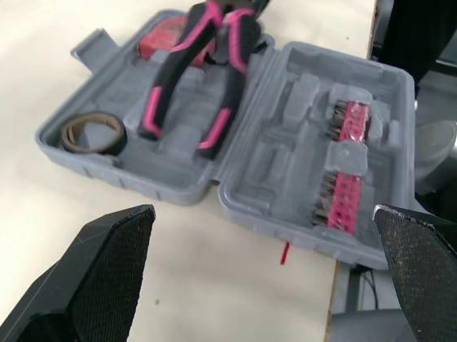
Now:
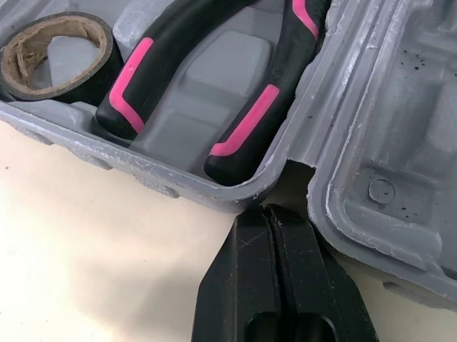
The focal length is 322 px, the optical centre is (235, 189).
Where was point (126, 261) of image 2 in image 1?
[21, 215]
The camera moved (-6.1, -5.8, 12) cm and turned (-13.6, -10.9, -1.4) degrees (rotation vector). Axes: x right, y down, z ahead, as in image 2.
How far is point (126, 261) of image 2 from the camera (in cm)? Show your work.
Match in image 1: (21, 215)
Lens distortion: too large to triangulate
Estimated depth ≈ 9.7 cm
